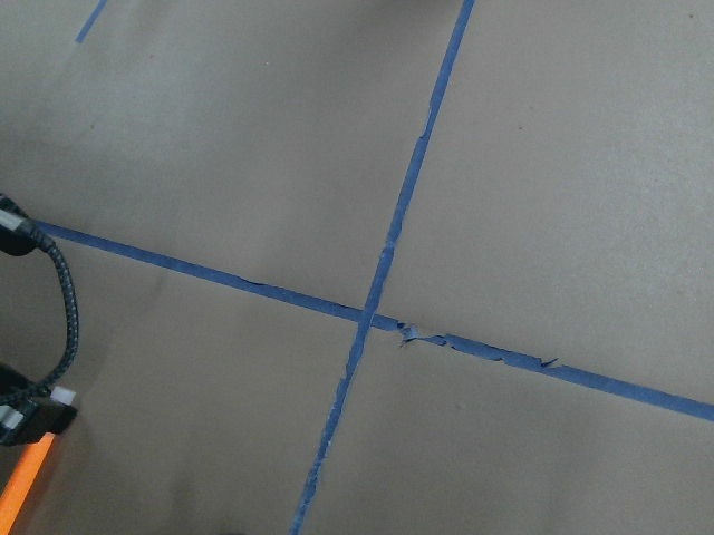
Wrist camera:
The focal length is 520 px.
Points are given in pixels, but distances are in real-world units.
Prompt: Length of the straight line joining the point at <657, 225> and the point at <659, 211>?
Response: 0.012 metres

Prompt: How far does the point at <692, 362> lie from the point of view of this shot?
a: 0.632 metres
b: 0.176 metres
c: 0.334 metres
d: 1.198 metres
Response: c

Prompt: How far is the point at <659, 211> from where the picture was taken?
a: 0.374 metres
b: 1.058 metres
c: 0.629 metres
Response: a

Prompt: depth from camera for the point at <326, 230>
a: 1.035 metres
b: 0.657 metres
c: 0.417 metres
d: 0.265 metres
Response: c

Prompt: What's the depth of the point at <657, 225> in this frame?
a: 0.036 metres
b: 0.170 metres
c: 0.371 metres
d: 0.078 metres
Response: c

Prompt: Which has the larger depth value, the point at <215, 387> or the point at <107, 98>?
a: the point at <107, 98>
b: the point at <215, 387>
Response: a

Prompt: Estimate how far the point at <107, 98> lies from the point at <692, 362> in the physical scene.
a: 0.342 metres
b: 0.551 metres
Response: b

Prompt: What distance is the point at <249, 242> from the camera at?
a: 0.217 metres
b: 0.426 metres
Response: b

